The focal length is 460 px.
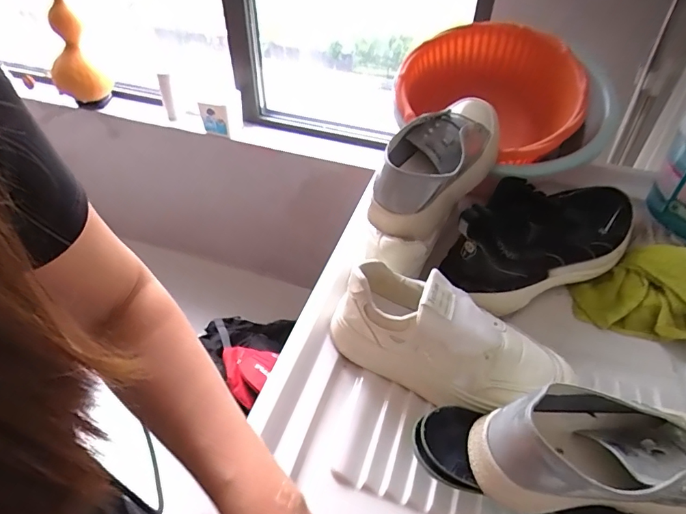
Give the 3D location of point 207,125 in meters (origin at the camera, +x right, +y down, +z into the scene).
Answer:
(-0.426, -0.413, 1.433)

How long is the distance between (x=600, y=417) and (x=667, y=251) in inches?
11.45

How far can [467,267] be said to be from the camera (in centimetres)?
55.0

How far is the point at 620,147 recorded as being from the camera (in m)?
0.955

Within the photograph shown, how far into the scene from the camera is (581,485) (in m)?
0.336

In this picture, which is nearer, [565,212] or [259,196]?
[565,212]

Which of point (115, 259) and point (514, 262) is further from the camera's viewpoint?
point (514, 262)

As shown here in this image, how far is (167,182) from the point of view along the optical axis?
1674 mm

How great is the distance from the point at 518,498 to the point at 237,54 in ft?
4.476

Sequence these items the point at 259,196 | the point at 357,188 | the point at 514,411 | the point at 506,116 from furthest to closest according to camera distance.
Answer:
the point at 259,196, the point at 357,188, the point at 506,116, the point at 514,411

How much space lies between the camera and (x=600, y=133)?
624mm

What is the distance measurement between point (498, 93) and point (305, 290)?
3.903 feet

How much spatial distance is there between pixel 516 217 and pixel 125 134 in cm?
145.6

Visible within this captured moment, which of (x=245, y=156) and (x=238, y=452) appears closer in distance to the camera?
(x=238, y=452)

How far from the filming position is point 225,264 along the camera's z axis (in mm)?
1890

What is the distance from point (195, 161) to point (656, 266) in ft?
4.508

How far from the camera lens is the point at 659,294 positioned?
1.914 ft

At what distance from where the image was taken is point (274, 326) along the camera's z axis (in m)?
1.549

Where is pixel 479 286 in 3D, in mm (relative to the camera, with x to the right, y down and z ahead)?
(163, 35, 545)

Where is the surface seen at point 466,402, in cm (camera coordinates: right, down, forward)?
(12.6, 14.9, 46.7)

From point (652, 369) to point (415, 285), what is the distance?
31.3 centimetres

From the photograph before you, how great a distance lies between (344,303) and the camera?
0.503m

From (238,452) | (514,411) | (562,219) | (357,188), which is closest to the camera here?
(238,452)
